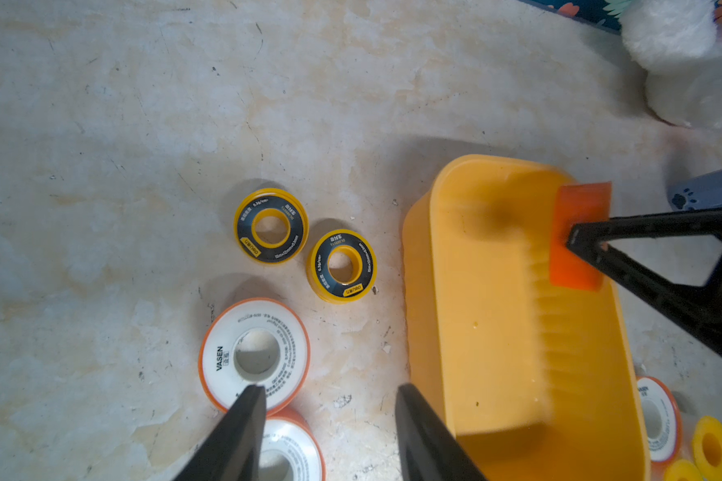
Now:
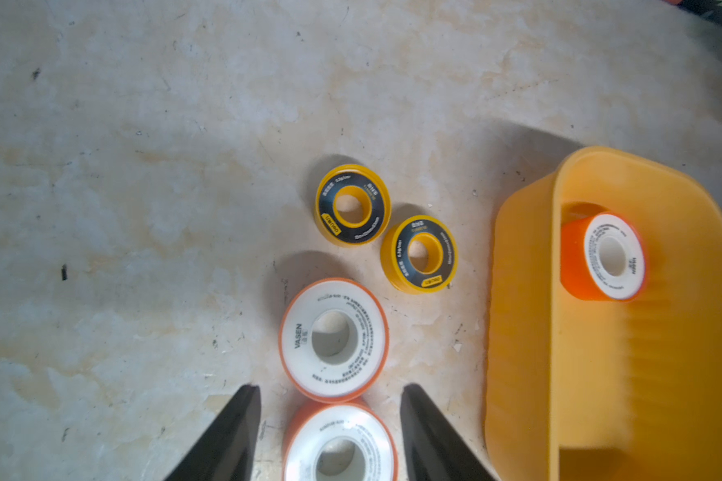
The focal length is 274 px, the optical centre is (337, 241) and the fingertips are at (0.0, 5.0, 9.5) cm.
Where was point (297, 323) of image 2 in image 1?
[218, 346]
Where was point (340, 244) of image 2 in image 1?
[264, 264]
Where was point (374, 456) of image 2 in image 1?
[302, 465]
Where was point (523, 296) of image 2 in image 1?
[427, 296]
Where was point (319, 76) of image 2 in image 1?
[236, 106]
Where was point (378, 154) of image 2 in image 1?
[299, 175]
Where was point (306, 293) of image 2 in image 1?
[226, 316]
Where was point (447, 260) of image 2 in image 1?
[367, 269]
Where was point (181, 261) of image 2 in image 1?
[102, 298]
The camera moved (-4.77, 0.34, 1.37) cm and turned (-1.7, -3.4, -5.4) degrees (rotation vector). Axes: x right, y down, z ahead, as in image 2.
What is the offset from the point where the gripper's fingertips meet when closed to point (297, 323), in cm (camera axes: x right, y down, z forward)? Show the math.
Match in image 1: (218, 346)
Lens distortion: small
Corrected for the turn = (218, 346) rotated by (1.7, 3.4, 5.4) degrees = (229, 324)
Parallax in x = 229 - 297 = -68 px
Pixels from centre = 229 - 337 = -108 px
Depth = (focal length · move right - pixels from centre · move ahead) / parallax = (274 · (-4.77) - (-108) · 1.37) / (-68) = (-1306.98 - (-147.96)) / (-68) = -1159.02 / (-68) = 17.0 cm
Right of the camera ≈ -2.5 cm
Down from the camera ≈ 4.8 cm
Offset = (right, down, depth) - fingertips = (-2.5, 4.8, 17.0) - (0.0, 5.0, 9.5) = (-2.5, -0.2, 7.5) cm
Would closing now pinch that exact spot? no
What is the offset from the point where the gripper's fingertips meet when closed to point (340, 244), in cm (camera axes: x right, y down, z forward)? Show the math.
Match in image 1: (264, 264)
Lens distortion: small
Corrected for the turn = (264, 264) rotated by (1.7, 3.4, 5.4) degrees = (280, 249)
Parallax in x = 280 - 340 = -60 px
Pixels from centre = 280 - 337 = -57 px
Depth = (focal length · move right - pixels from centre · move ahead) / parallax = (274 · (-4.77) - (-57) · 1.37) / (-60) = (-1306.98 - (-78.09)) / (-60) = -1228.89 / (-60) = 20.5 cm
Right of the camera = (x - centre x) · depth / focal length = (340 - 337) · 20.5 / 274 = 0.2 cm
Down from the camera = (y - centre y) · depth / focal length = (244 - 241) · 20.5 / 274 = 0.2 cm
Offset = (right, down, depth) - fingertips = (0.2, 0.2, 20.5) - (0.0, 5.0, 9.5) = (0.2, -4.8, 11.0) cm
Would closing now pinch that exact spot? no
